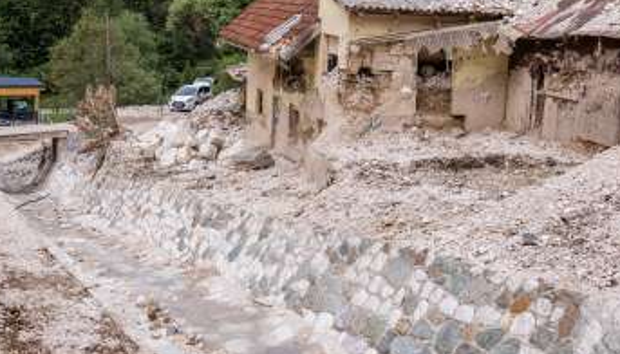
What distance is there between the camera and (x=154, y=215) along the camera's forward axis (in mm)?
20111

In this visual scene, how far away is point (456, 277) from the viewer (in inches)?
445

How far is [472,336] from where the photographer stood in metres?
10.6

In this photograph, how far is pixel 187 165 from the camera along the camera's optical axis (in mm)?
22794

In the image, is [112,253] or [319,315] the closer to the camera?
[319,315]

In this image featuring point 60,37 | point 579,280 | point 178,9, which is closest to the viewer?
point 579,280

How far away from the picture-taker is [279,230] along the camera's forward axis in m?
15.5

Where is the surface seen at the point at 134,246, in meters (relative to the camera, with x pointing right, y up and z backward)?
(-3.77, -1.49, -19.29)

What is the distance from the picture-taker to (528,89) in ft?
60.4

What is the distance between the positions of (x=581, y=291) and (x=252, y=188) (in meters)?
10.3

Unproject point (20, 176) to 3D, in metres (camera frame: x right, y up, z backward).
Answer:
(-10.22, 0.03, -31.41)

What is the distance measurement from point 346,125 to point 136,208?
5874mm

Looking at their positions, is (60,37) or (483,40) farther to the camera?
(60,37)

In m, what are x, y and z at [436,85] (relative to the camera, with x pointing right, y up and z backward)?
(2.65, 1.93, -19.01)

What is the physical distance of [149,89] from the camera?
55674 mm

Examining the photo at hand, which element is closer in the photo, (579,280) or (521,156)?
(579,280)

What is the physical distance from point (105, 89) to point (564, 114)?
15.5 m

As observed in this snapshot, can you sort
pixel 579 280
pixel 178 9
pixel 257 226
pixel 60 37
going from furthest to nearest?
pixel 60 37, pixel 178 9, pixel 257 226, pixel 579 280

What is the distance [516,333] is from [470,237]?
218cm

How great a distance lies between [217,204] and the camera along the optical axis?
59.4 ft

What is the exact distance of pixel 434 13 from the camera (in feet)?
62.1

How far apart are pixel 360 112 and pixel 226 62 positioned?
35794 mm

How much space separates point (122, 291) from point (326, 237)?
3776 millimetres
